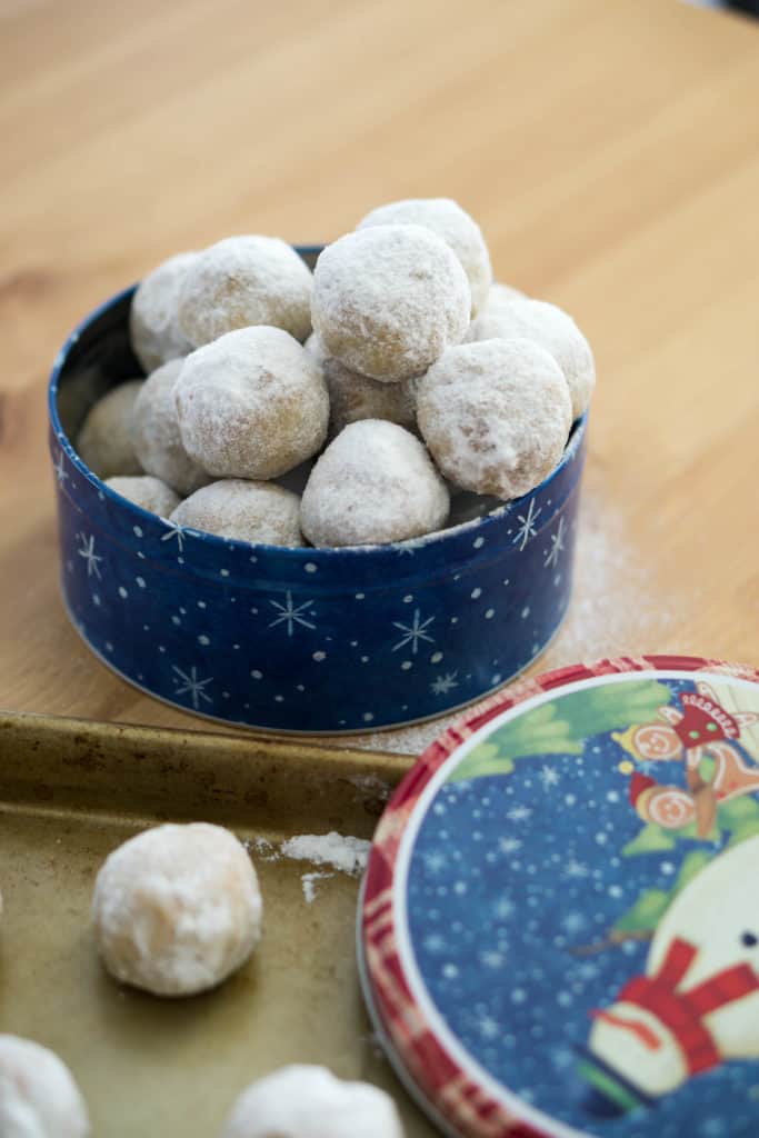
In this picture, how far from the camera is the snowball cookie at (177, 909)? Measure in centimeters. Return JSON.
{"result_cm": 43.9}
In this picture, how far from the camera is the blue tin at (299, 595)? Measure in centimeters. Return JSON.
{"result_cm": 47.9}
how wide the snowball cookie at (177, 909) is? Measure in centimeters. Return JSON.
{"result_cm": 3.6}
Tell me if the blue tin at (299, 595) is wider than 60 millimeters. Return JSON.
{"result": true}
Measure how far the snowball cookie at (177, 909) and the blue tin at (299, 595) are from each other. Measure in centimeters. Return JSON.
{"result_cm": 8.0}
